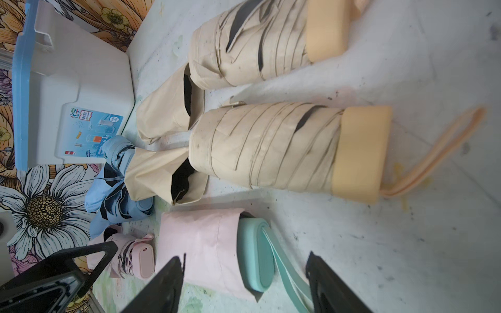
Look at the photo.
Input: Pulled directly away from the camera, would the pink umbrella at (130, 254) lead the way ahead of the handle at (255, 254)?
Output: yes
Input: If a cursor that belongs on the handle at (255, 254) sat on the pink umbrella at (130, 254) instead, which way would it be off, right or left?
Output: left
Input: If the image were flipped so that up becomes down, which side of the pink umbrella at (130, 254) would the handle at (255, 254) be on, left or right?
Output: right
